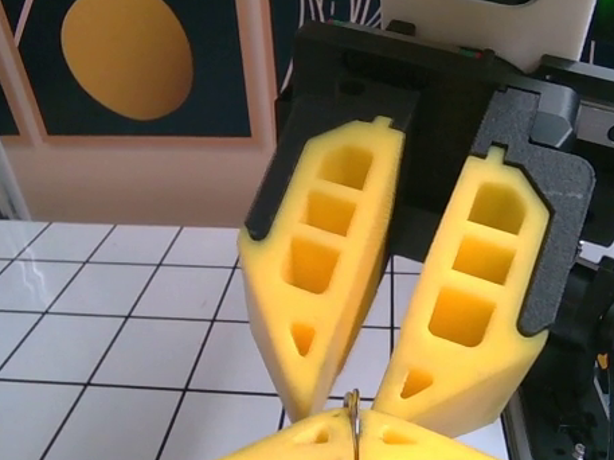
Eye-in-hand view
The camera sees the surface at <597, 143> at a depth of 13 centimeters.
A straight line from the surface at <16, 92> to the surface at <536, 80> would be 82 centimeters long.
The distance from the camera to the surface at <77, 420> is 50 centimeters.
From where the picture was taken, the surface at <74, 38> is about 73 centimeters away.
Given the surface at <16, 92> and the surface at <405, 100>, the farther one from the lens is the surface at <16, 92>.
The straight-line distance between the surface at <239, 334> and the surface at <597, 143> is 49 centimeters.
